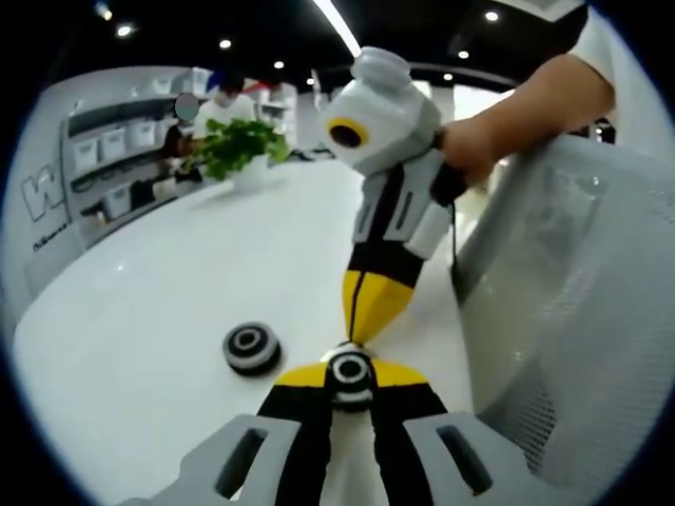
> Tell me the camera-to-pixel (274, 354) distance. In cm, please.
14.2
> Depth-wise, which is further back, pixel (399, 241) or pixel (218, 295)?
pixel (218, 295)
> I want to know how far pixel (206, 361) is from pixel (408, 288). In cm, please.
16.5
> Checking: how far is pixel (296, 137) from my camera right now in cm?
460.3
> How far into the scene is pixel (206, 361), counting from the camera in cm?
14.3
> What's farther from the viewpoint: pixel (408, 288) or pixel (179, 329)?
pixel (179, 329)
